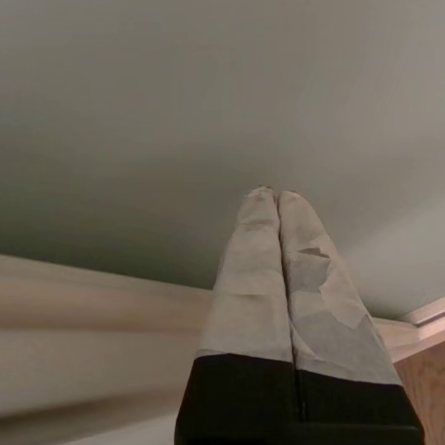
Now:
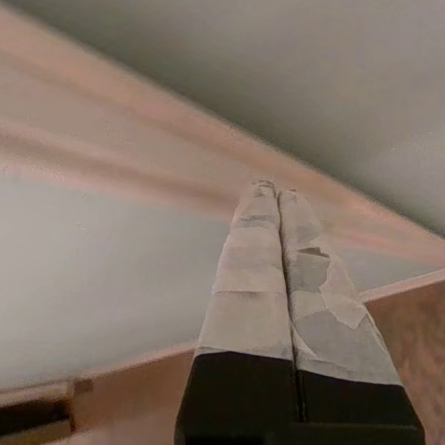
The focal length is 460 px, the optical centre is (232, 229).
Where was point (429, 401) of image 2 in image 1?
out of view
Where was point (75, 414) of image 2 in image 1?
out of view
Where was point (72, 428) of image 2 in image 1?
out of view
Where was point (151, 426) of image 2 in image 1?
out of view
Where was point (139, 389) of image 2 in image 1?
out of view
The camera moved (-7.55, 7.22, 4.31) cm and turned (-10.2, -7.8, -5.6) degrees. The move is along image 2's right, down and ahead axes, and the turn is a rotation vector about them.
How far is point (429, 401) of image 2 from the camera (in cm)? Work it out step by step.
Match in image 1: out of view, so can't triangulate
Depth ~ 75.2 cm
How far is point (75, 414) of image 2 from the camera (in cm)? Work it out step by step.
Match in image 1: out of view, so can't triangulate
Depth ~ 116.0 cm
